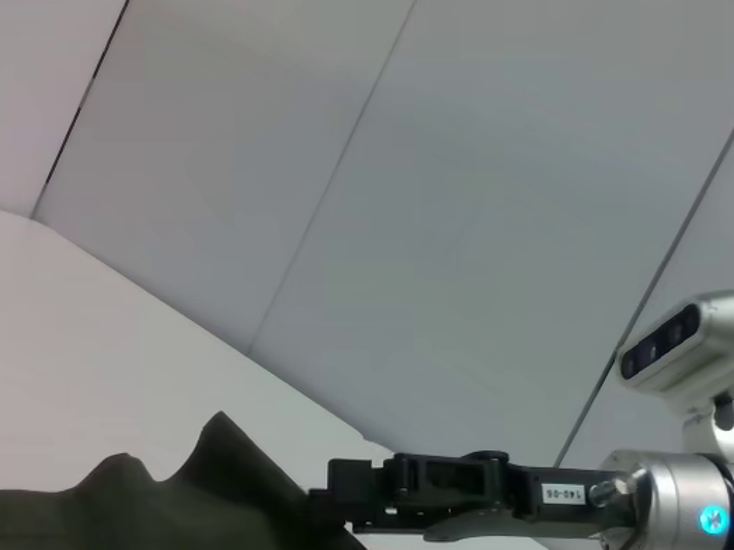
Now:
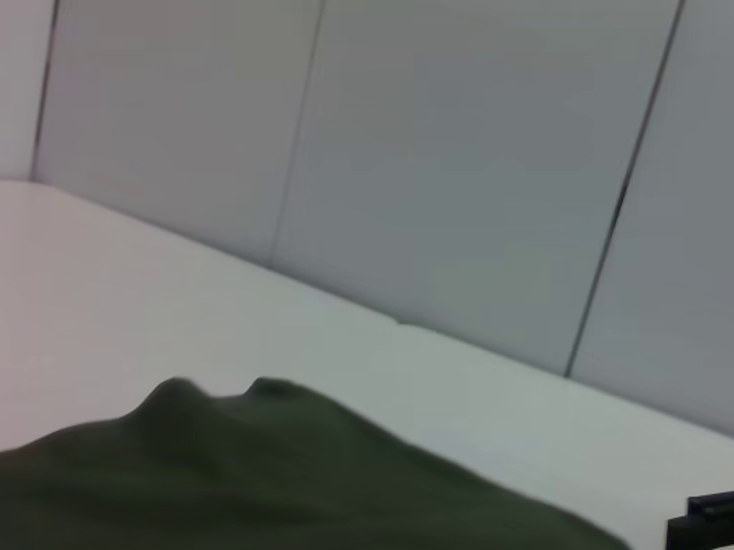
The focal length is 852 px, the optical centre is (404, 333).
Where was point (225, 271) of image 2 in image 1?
[202, 348]
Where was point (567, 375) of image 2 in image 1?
hidden
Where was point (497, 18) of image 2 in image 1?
[524, 168]
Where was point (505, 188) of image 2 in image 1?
[499, 329]
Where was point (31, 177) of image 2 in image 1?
[32, 214]
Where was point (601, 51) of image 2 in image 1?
[617, 220]
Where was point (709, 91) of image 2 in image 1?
[714, 281]
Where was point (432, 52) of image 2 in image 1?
[456, 185]
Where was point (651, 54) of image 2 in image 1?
[665, 234]
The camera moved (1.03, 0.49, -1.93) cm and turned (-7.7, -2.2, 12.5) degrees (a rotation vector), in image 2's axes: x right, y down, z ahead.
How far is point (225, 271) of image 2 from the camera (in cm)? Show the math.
Same point in image 1: (202, 348)
Lens distortion: small
Without the rotation = (202, 348) rotated by (7.7, 2.2, -12.5) degrees = (231, 274)
Parallax in x = 231 − 225 = 6 px, too small to triangulate
Estimated depth ≈ 95.8 cm
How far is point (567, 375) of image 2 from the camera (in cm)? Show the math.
Same point in image 1: hidden, so can't triangulate
Estimated depth ≈ 88.2 cm
